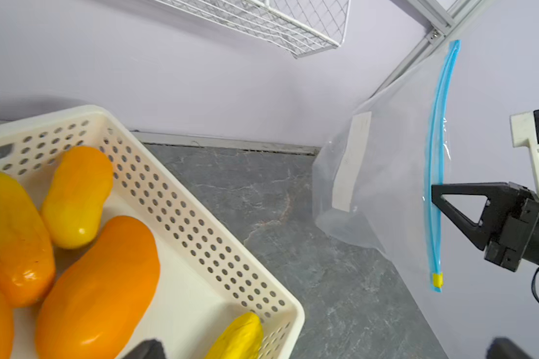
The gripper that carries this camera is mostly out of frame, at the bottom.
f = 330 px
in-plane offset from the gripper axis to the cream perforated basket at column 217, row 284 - 0.129 metres to the left; 0.225 metres down
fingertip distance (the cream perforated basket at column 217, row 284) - 0.363 metres
